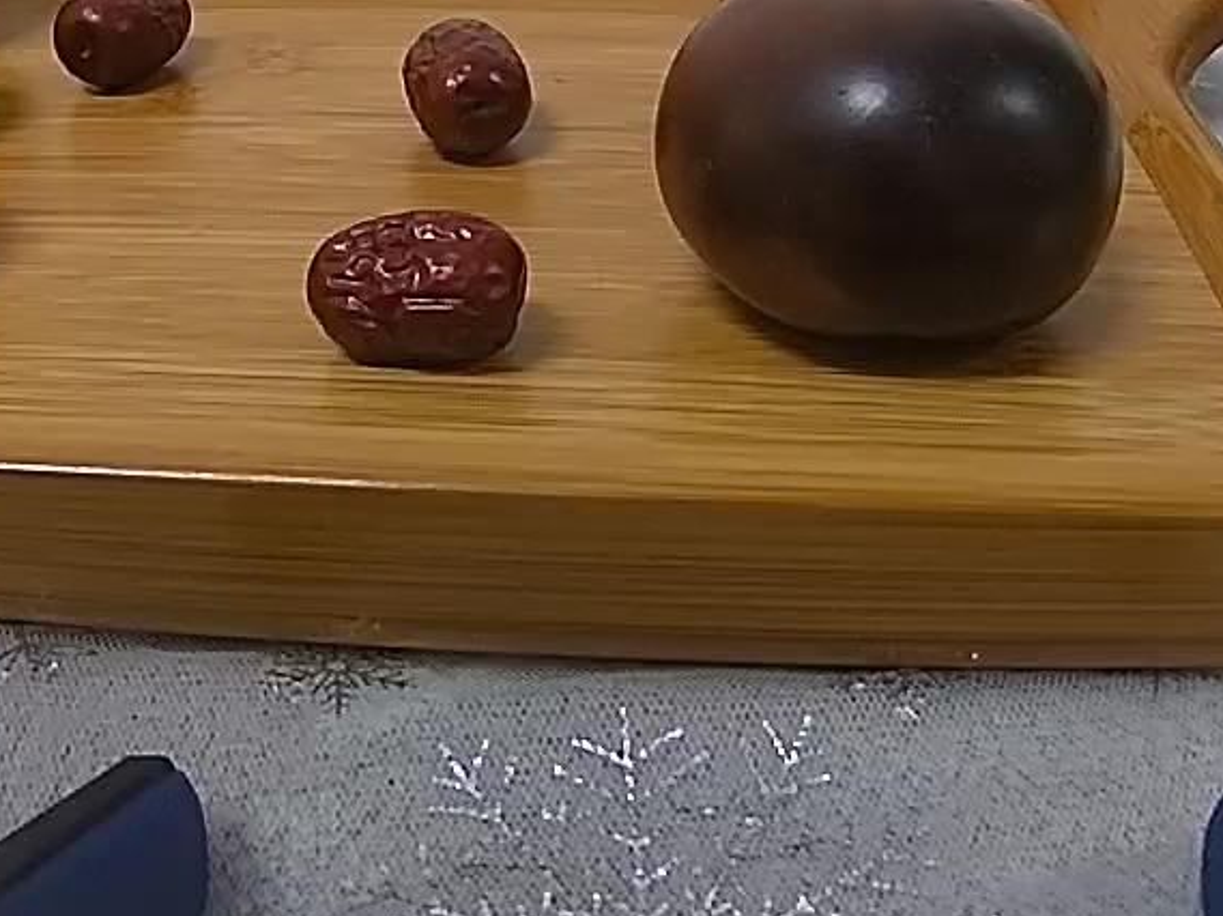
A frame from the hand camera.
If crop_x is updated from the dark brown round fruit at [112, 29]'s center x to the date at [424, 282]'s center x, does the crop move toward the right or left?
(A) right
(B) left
(A) right
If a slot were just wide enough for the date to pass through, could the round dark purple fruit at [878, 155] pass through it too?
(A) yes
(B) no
(B) no
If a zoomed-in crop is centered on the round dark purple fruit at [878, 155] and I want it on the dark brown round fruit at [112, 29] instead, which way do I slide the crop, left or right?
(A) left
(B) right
(A) left
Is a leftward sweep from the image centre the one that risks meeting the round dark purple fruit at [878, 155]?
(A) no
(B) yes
(A) no
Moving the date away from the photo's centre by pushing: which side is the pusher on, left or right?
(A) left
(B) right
(B) right
